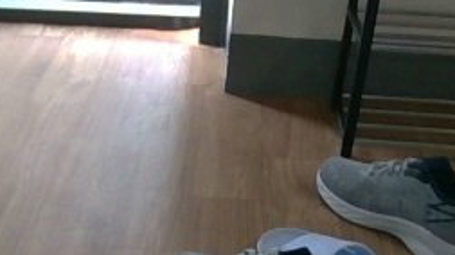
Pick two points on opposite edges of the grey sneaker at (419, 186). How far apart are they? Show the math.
Real size ≈ 10.8 cm
Edge pixels: (394, 234), (436, 158)
Size in the image = √((436 − 394)² + (234 − 158)²) = 87 px
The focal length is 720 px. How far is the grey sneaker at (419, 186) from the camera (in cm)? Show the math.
Distance from the camera = focal length × real size ÷ size in the image = 720 × 10.8 ÷ 87 = 89.4 cm
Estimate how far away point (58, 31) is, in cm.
163.7
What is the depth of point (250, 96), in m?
1.313
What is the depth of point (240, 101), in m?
1.306
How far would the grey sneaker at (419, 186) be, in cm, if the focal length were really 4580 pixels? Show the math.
Distance from the camera = focal length × real size ÷ size in the image = 4580 × 10.8 ÷ 87 = 568.6 cm
